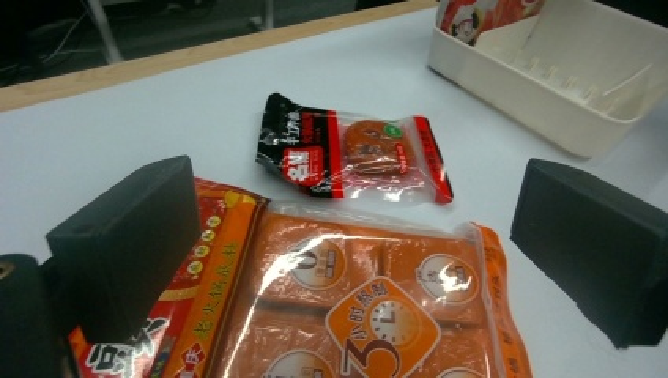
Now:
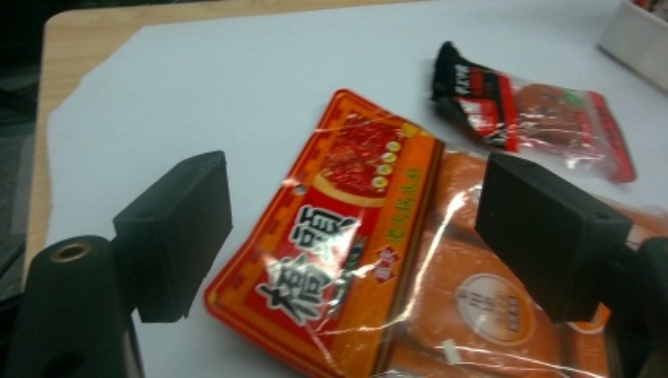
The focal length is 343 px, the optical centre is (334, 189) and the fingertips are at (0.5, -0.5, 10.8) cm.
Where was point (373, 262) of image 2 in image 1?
[177, 368]
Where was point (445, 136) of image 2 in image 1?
[274, 194]
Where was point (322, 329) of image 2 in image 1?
out of view
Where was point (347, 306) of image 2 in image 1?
out of view
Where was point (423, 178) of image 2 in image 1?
[238, 254]
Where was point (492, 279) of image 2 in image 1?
[300, 355]
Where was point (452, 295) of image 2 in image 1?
out of view
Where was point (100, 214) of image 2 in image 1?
out of view
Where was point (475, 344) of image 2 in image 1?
out of view
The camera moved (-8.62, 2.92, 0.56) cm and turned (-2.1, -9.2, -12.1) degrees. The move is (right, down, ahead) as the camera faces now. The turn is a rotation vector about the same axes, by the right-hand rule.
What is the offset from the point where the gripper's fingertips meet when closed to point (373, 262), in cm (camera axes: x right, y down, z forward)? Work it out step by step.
Match in image 1: (177, 368)
Lens distortion: small
With the camera's turn undone = (177, 368) rotated by (2.1, 9.2, 12.1) degrees = (212, 313)
Parallax in x = 212 - 373 = -161 px
Pixels from centre = 212 - 334 = -122 px
Depth = (focal length · move right - pixels from centre · move ahead) / parallax = (343 · (-8.62) - (-122) · 0.56) / (-161) = (-2956.66 - (-68.32)) / (-161) = -2888.34 / (-161) = 17.9 cm
Right of the camera = (x - centre x) · depth / focal length = (373 - 334) · 17.9 / 343 = 2.0 cm
Down from the camera = (y - centre y) · depth / focal length = (262 - 189) · 17.9 / 343 = 3.8 cm
From the fingertips = (right, down, depth) - fingertips = (2.0, 3.8, 17.9) - (0.5, -0.5, 10.8) = (1.5, 4.3, 7.1) cm
Between the fingers? no
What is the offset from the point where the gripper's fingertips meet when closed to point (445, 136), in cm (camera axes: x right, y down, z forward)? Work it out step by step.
Match in image 1: (274, 194)
Lens distortion: small
With the camera's turn undone = (274, 194) rotated by (2.1, 9.2, 12.1) degrees = (331, 175)
Parallax in x = 331 - 445 = -114 px
Pixels from centre = 331 - 334 = -3 px
Depth = (focal length · move right - pixels from centre · move ahead) / parallax = (343 · (-8.62) - (-3) · 0.56) / (-114) = (-2956.66 - (-1.68)) / (-114) = -2954.98 / (-114) = 25.9 cm
Right of the camera = (x - centre x) · depth / focal length = (445 - 334) · 25.9 / 343 = 8.4 cm
Down from the camera = (y - centre y) · depth / focal length = (136 - 189) · 25.9 / 343 = -4.0 cm
From the fingertips = (right, down, depth) - fingertips = (8.4, -4.0, 25.9) - (0.5, -0.5, 10.8) = (7.9, -3.5, 15.1) cm
Between the fingers? no
